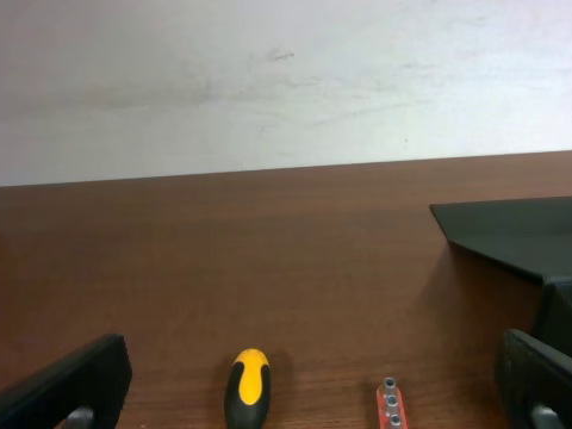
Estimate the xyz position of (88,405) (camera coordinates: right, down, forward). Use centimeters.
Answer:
(-4.1, 4.0, 8.3)

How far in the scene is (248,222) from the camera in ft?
1.602

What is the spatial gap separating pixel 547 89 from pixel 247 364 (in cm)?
58.2

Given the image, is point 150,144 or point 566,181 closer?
point 566,181

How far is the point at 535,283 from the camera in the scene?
256mm

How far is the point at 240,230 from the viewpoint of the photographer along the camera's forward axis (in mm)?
473

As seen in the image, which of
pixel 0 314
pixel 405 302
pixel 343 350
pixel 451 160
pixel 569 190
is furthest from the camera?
pixel 451 160

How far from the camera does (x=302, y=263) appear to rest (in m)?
0.405

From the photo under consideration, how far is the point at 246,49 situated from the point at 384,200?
0.281m

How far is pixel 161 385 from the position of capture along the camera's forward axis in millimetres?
292

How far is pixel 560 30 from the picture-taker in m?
0.509

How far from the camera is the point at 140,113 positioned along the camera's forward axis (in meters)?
0.585

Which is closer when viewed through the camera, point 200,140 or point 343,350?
point 343,350

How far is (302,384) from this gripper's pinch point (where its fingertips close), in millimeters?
206

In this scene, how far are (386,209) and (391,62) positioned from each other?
21.7 centimetres

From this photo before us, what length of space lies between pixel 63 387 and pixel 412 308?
0.306m

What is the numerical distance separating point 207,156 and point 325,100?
202 mm

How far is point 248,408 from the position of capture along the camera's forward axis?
238 mm

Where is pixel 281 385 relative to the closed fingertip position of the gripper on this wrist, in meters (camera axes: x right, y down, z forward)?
(-0.009, 0.090, 0.186)

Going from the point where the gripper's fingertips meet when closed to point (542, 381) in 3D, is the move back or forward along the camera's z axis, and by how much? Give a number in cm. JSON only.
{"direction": "back", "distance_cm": 2.3}

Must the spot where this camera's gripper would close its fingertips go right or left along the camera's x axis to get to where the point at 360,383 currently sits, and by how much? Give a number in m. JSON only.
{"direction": "right", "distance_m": 0.048}

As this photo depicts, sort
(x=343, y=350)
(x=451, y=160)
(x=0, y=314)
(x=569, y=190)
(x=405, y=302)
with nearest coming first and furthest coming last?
(x=343, y=350) → (x=405, y=302) → (x=0, y=314) → (x=569, y=190) → (x=451, y=160)

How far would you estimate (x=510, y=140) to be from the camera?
1.930ft

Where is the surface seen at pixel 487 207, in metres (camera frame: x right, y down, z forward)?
(0.253, -0.008, 0.465)

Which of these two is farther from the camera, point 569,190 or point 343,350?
point 569,190

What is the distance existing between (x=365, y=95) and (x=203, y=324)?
1.304ft

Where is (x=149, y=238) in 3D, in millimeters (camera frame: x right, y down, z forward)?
(-162, 29, 475)
